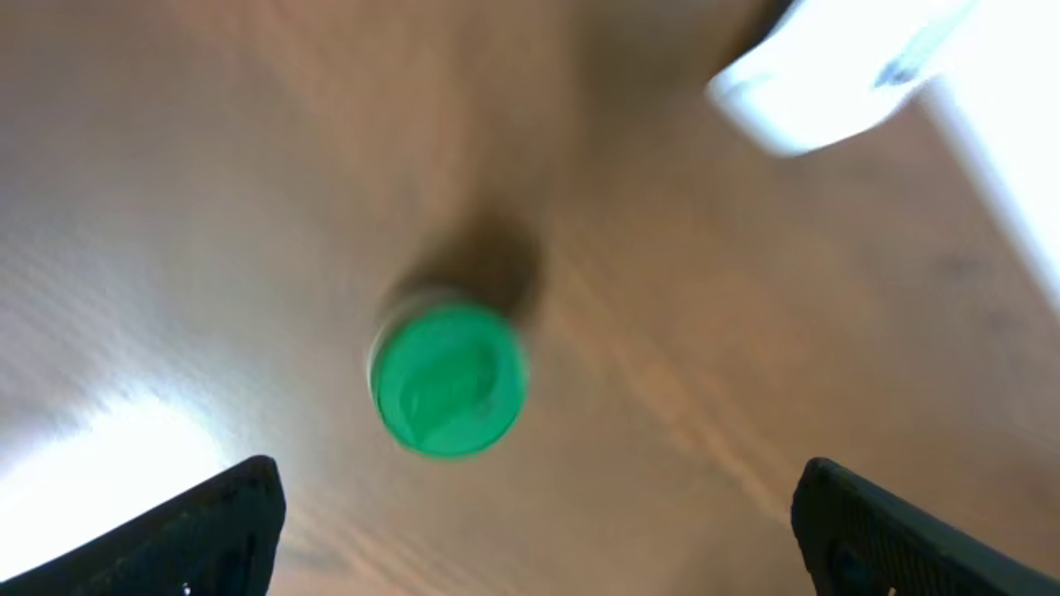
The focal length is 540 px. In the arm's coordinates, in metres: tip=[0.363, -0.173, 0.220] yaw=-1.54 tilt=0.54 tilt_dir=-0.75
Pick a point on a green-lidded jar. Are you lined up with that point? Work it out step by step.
Green-lidded jar: at (448, 363)
Where the gripper would land: (393, 346)
Error right in the image: about 0.021 m
Error up in the image: about -0.007 m
Image right, in the arm's axes = (cos(yaw), sin(yaw)) = (cos(-1.54), sin(-1.54)) = (0.031, -1.000)
Image up, in the arm's axes = (-sin(yaw), cos(yaw)) = (1.000, 0.031)
Move = error right * image right + error up * image up = 0.021 * (0.031, -1.000) + (-0.007) * (1.000, 0.031) = (-0.006, -0.021) m
New position = tip + move = (0.363, -0.173) + (-0.006, -0.021) = (0.357, -0.194) m
Length of the move = sqrt((-0.006)^2 + (-0.021)^2) = 0.022 m
Lined up (within 0.02 m)? 0.022 >= 0.02, so no
